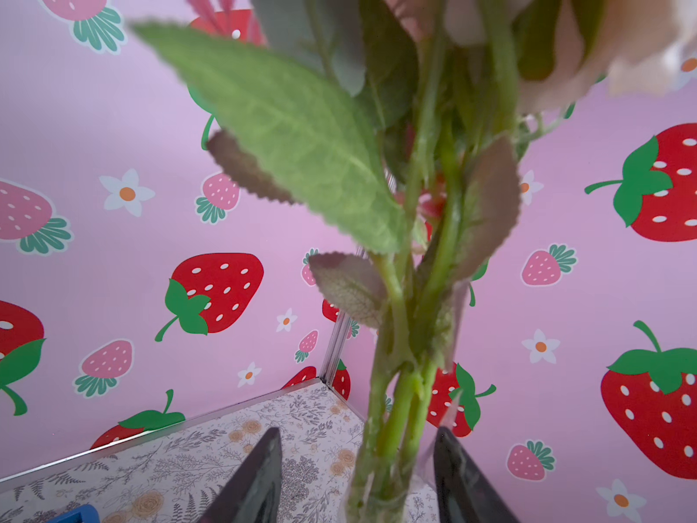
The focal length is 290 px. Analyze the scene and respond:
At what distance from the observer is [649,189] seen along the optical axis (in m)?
0.47

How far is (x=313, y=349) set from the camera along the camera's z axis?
82.9 centimetres

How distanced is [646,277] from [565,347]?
0.17m

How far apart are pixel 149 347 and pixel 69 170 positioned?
27.6 cm

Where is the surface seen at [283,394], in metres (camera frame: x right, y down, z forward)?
(-0.165, 0.320, 0.749)

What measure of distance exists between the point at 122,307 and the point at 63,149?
0.691 feet

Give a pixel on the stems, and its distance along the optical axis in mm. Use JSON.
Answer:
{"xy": [399, 408], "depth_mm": 85}

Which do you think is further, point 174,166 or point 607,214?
point 607,214

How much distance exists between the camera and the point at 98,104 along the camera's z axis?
0.37 metres

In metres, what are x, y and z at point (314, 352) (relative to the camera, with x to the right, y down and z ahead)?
(-0.096, 0.247, 0.838)

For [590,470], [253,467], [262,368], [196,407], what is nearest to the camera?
[253,467]

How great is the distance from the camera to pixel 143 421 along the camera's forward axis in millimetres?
538

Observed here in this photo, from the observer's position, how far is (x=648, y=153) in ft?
1.54

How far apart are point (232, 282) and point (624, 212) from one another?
2.357 feet

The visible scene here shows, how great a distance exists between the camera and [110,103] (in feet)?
1.23

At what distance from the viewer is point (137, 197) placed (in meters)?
0.42

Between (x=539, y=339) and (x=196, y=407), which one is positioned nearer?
(x=539, y=339)

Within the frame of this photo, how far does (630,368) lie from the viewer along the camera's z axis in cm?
46.4
